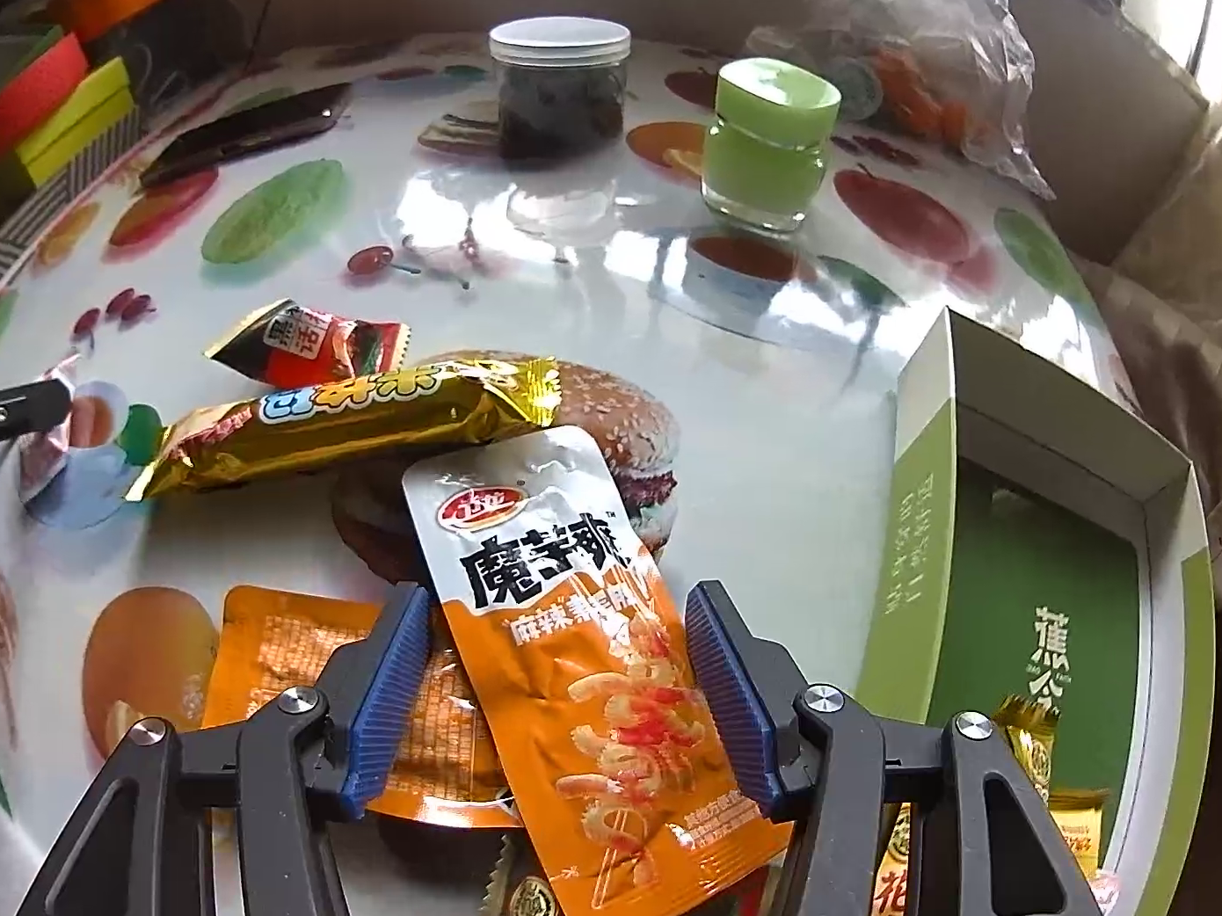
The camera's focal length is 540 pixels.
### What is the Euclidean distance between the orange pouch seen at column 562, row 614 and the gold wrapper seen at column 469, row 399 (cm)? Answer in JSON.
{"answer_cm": 6}

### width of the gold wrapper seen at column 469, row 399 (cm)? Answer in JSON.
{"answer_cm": 2}

